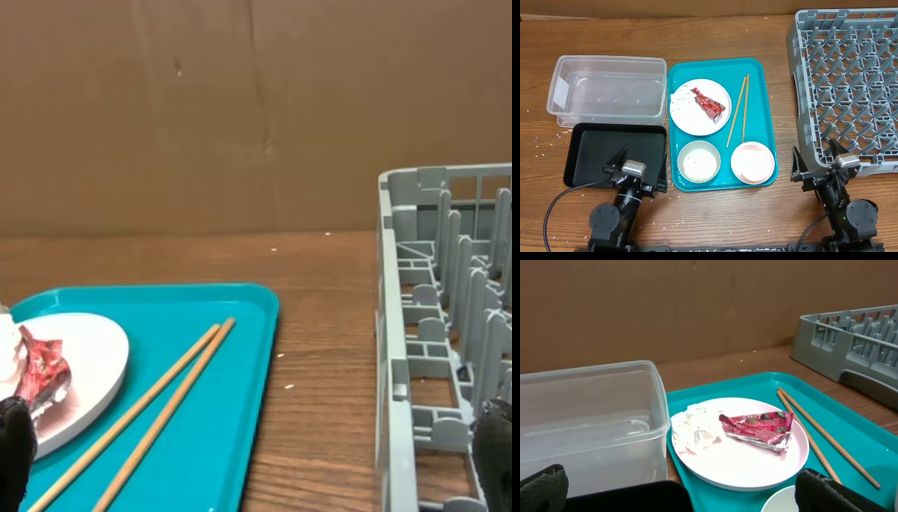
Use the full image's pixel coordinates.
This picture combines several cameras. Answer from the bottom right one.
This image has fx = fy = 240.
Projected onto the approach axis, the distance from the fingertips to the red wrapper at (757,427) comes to 20.7 centimetres.
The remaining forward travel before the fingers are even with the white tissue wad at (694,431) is 22.6 centimetres.
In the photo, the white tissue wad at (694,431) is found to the right of the gripper.
